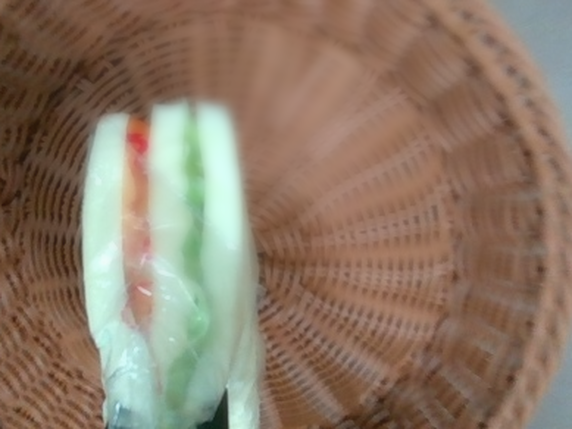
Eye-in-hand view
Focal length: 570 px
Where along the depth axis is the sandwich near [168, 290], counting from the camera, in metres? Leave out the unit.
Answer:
0.140
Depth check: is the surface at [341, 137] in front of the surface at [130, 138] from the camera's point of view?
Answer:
no
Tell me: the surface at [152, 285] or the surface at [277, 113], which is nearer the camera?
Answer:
surface at [152, 285]
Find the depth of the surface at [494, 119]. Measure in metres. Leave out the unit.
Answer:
0.223
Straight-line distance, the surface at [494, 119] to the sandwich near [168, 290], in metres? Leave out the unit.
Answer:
0.147
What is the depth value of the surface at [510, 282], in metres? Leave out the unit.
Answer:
0.242
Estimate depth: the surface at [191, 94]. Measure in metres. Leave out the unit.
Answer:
0.261
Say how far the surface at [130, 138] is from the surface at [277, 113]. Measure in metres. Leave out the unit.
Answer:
0.113
